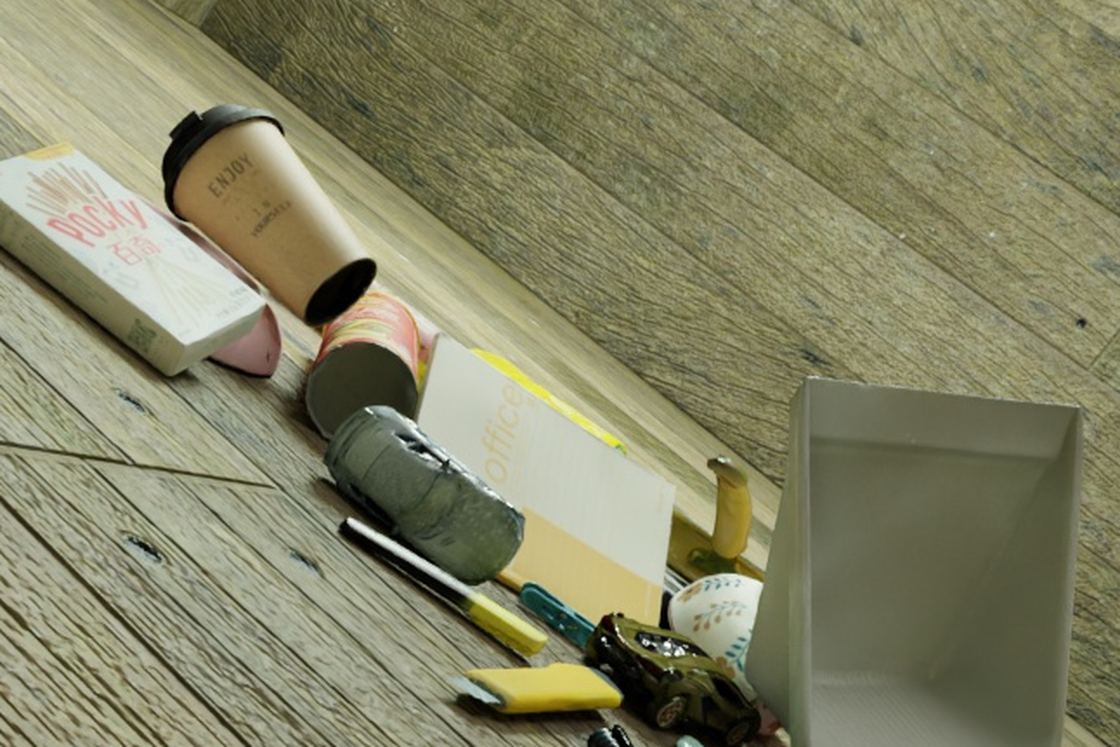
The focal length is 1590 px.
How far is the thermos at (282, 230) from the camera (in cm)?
102.5
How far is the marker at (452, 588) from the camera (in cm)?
82.7
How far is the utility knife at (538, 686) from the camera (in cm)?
77.3
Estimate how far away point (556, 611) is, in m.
0.932
